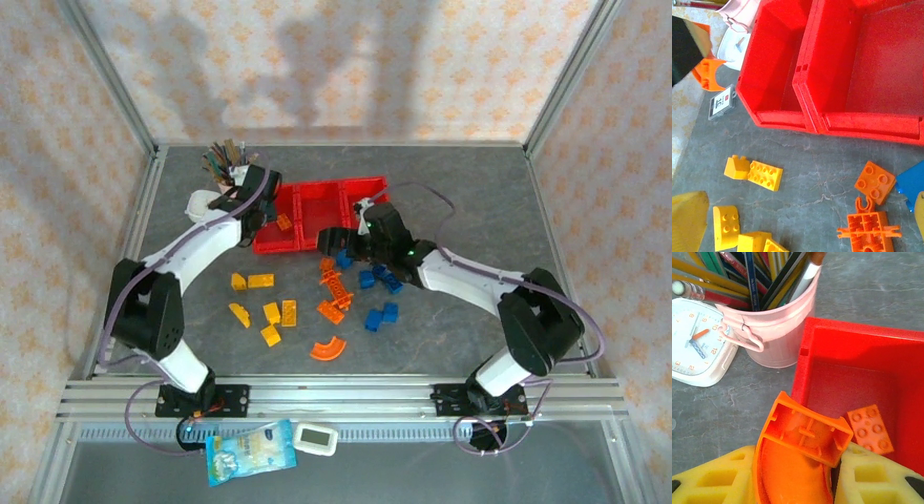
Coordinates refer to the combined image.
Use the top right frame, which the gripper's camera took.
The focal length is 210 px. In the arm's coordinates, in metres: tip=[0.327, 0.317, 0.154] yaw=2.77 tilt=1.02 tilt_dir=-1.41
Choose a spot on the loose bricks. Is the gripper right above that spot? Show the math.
Loose bricks: at (765, 175)
Going straight down, the gripper lands at: (903, 201)
Gap right in the image ≈ -0.186 m
Gap up in the image ≈ 0.038 m
Image right, in the arm's axes = (cos(yaw), sin(yaw)) = (cos(2.77), sin(2.77)) = (-0.932, 0.363)
Image up, in the arm's axes = (-sin(yaw), cos(yaw)) = (-0.363, -0.932)
Move = gap right × image right + gap up × image up = -0.186 × (-0.932, 0.363) + 0.038 × (-0.363, -0.932) = (0.160, -0.103) m
New position = tip + move = (0.327, 0.317) + (0.160, -0.103) = (0.487, 0.214) m
Length of the move = √(0.160² + (-0.103)²) = 0.190 m
Lined up (within 0.02 m)? 0.190 ≥ 0.02, so no
